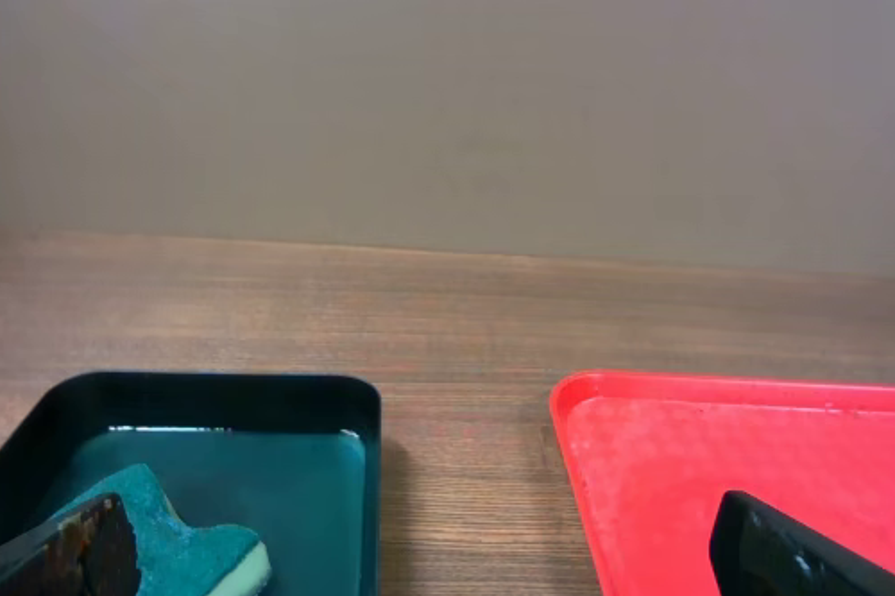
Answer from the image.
1. What is the forward (approach-axis) distance from the jaw tips to the red tray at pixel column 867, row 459, in inches? Digits only.
8.7
2. What is the forward (approach-axis) distance from the jaw tips to the green sponge, in inches? Digits only.
3.8
3. The red tray, left or right of the fingertips, and how much, in inches? Digits only. Count right as positive.
11.2
4. Estimate the left/right move needed to align the gripper with the green sponge. Give it in inches. Digits only. Use signs: + is right.
-3.6
